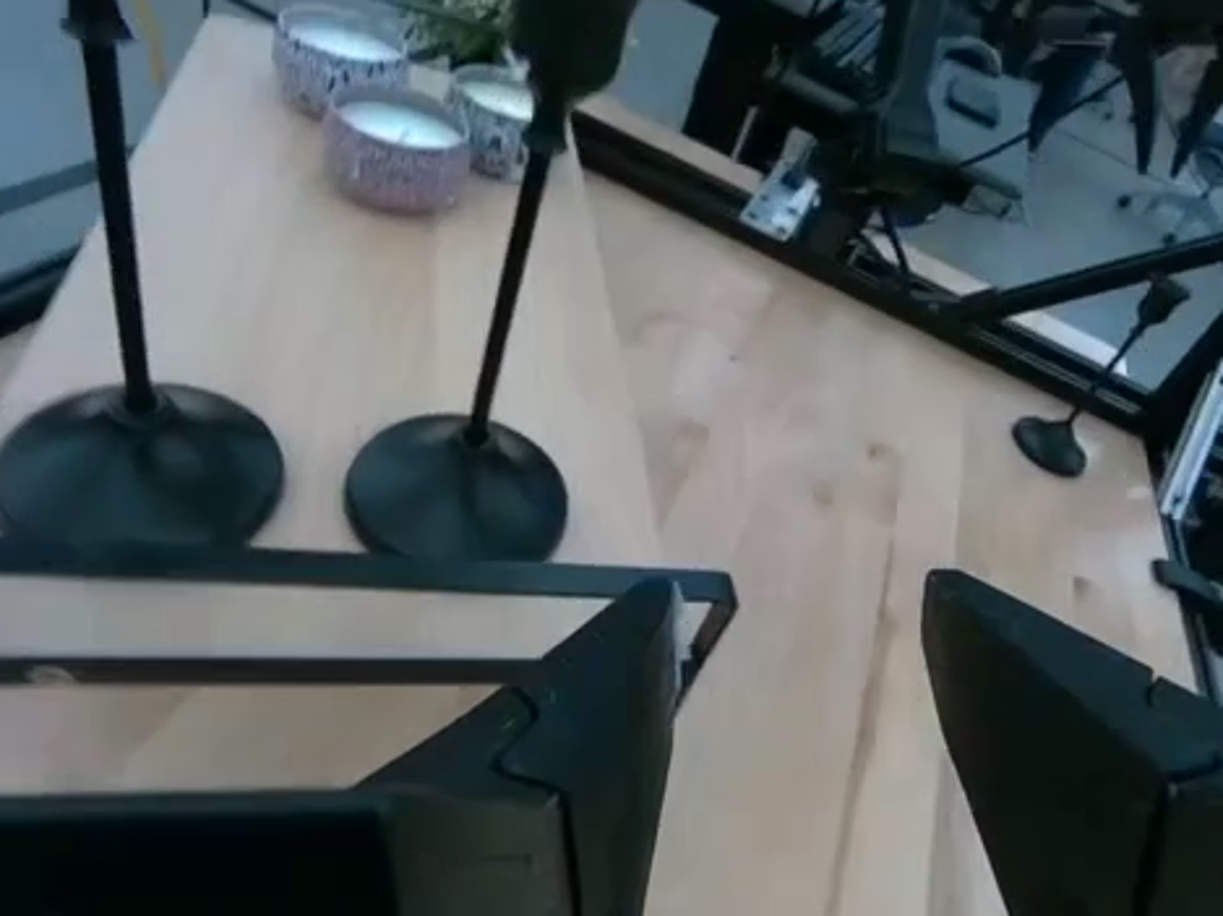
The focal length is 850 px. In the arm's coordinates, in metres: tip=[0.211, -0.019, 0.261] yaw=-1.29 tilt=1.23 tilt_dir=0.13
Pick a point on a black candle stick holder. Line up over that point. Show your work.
Black candle stick holder: pixel (144, 460)
Where the gripper would land: below the picture
Gap right in the picture ≈ -0.124 m
Gap up in the picture ≈ 0.092 m
Picture right, in the arm's axes = (cos(yaw), sin(yaw)) = (cos(-1.29), sin(-1.29)) = (0.277, -0.961)
Picture up, in the arm's axes = (-sin(yaw), cos(yaw)) = (0.961, 0.277)
Move = gap right × picture right + gap up × picture up = -0.124 × (0.277, -0.961) + 0.092 × (0.961, 0.277) = (0.054, 0.145) m
New position = tip + move = (0.211, -0.019) + (0.054, 0.145) = (0.265, 0.126) m
Length of the move = √(0.054² + 0.145²) = 0.155 m
Lined up to begin with (within 0.02 m)? 0.155 ≥ 0.02, so no
